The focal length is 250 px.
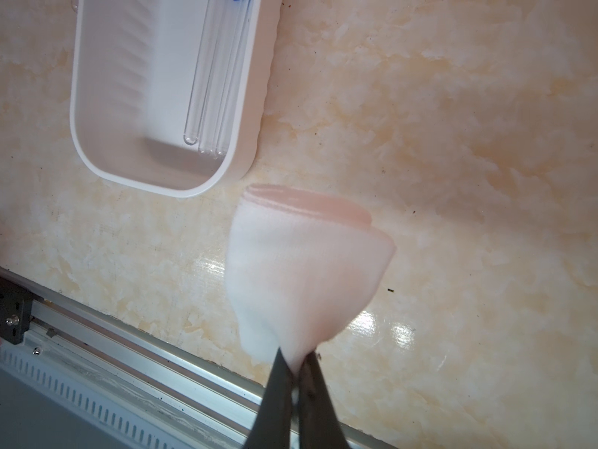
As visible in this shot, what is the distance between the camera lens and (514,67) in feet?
0.633

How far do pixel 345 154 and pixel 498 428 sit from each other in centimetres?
24.9

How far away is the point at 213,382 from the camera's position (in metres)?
0.277

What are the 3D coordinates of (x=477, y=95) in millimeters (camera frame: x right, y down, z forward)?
(140, -95, 200)

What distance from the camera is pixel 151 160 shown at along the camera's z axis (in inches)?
10.56

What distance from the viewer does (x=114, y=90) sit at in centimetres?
23.6

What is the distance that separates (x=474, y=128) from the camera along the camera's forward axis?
20.2 centimetres

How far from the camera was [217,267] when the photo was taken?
26.4cm

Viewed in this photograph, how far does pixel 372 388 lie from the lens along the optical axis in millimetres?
238

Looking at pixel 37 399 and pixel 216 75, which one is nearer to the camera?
pixel 216 75

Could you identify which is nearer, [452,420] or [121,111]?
[452,420]

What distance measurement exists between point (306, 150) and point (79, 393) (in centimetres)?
40.7

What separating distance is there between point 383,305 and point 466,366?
79 mm

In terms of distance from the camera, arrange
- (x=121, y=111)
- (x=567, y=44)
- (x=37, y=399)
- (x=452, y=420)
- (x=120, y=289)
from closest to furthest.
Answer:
1. (x=567, y=44)
2. (x=452, y=420)
3. (x=121, y=111)
4. (x=120, y=289)
5. (x=37, y=399)

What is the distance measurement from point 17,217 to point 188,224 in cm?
26.7

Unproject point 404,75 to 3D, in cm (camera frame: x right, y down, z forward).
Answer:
(8.8, -11.7, 21.0)

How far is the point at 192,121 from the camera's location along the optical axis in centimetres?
25.4

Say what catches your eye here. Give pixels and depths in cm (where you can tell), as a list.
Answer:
- marbled tabletop (476, 155): 20.3 cm
- white cloth (305, 272)
